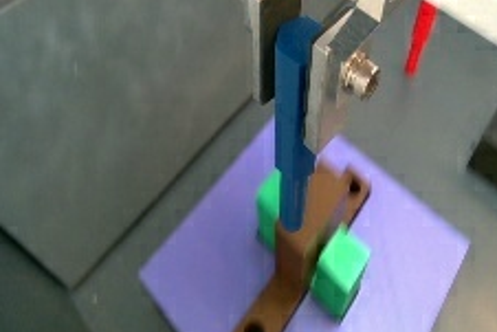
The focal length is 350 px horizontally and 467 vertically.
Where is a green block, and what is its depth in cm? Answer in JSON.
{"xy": [337, 280], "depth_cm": 26.7}
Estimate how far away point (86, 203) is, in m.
0.380
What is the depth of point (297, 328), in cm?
30.4
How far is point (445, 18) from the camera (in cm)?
57.5
